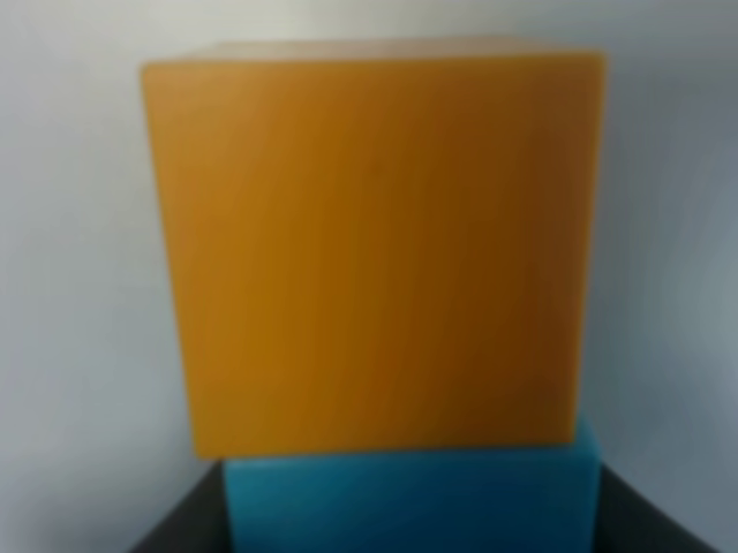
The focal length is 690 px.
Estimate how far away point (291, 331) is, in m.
0.076
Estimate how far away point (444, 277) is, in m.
0.074
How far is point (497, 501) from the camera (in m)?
0.085
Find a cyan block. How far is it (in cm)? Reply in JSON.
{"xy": [409, 501], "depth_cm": 8.5}
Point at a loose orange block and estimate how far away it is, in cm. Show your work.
Position in the image: (370, 255)
Edges: (169, 255), (589, 237)
Size in the image = sqrt((589 - 169)**2 + (255 - 237)**2) = 420 px
Physical size ~ 4.4 cm
Depth = focal length * physical size / size in the image = 690 * 4.4 / 420 = 7.2 cm
